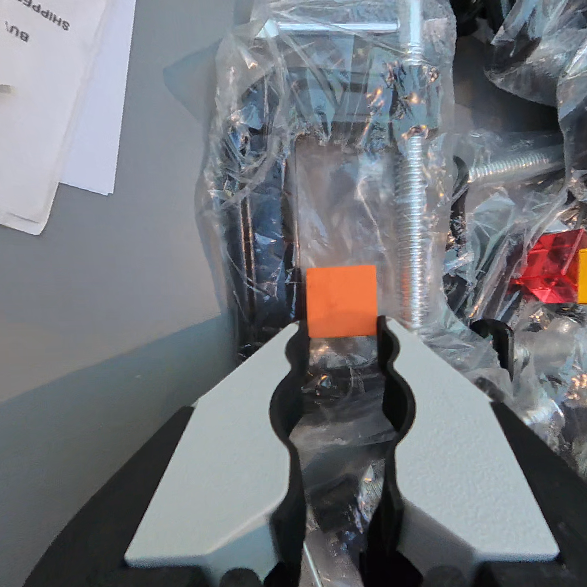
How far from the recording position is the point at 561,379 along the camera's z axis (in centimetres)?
14.4

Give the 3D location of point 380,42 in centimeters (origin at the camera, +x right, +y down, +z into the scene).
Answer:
(3.4, -8.8, 15.8)

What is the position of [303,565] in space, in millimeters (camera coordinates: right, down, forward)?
(5, 122, 163)

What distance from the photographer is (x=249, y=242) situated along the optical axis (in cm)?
15.2

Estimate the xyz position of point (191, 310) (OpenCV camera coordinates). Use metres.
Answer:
(-0.036, 0.008, 0.158)

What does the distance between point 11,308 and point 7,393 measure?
27 mm

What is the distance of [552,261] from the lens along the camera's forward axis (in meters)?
0.17

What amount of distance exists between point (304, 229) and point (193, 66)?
6.2 centimetres

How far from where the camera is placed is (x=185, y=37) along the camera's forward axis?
153 mm

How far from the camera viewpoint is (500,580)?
50 millimetres

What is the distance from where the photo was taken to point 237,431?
3.38 inches

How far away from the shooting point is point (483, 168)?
0.610 ft

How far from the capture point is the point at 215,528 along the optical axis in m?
0.06

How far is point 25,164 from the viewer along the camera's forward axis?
0.14 meters

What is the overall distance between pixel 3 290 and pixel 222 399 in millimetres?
85
